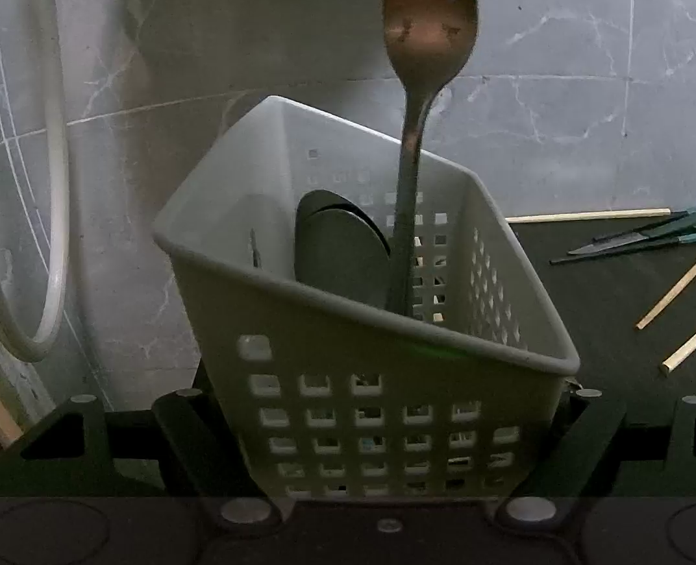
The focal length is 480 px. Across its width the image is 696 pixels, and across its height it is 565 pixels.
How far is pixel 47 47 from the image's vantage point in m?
0.285

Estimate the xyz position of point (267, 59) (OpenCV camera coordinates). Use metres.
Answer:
(-0.069, -0.180, 0.362)

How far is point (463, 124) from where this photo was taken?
39.3 centimetres

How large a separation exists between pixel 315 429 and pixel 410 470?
2.4 cm

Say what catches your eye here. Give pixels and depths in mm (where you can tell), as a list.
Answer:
- white basket [384, 364]: 87 mm
- fork [422, 26]

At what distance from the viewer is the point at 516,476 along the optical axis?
10.1 centimetres

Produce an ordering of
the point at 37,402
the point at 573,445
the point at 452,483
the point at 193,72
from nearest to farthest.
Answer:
the point at 573,445, the point at 452,483, the point at 193,72, the point at 37,402

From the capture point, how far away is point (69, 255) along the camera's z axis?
459 mm

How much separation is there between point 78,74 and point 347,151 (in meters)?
0.335

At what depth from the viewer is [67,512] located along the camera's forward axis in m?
0.054

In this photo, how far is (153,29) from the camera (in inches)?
13.48

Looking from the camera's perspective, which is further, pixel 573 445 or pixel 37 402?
pixel 37 402

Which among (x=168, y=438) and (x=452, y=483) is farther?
(x=452, y=483)

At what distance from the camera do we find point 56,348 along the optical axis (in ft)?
1.571

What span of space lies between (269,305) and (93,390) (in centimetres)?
57.1

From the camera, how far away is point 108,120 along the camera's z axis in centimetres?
38.4

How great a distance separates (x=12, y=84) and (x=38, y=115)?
46mm

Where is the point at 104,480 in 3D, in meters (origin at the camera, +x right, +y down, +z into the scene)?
(-0.039, 0.032, 0.067)
